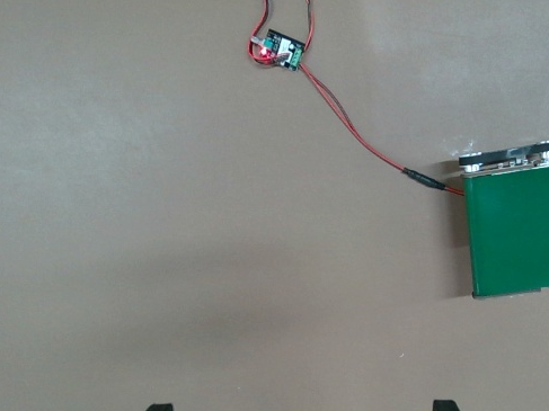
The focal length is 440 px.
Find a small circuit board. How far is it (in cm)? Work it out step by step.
Pixel: (286, 50)
Opposite edges: (263, 42), (300, 58)
Size in the image = sqrt((300 - 263)^2 + (58 - 42)^2) = 40 px
Actual size ≈ 5.0 cm
Distance = focal length * actual size / size in the image = 440 * 5.0 / 40 = 55.0 cm
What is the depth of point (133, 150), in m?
0.58
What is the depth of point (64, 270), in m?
0.62
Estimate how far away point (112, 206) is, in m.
0.60
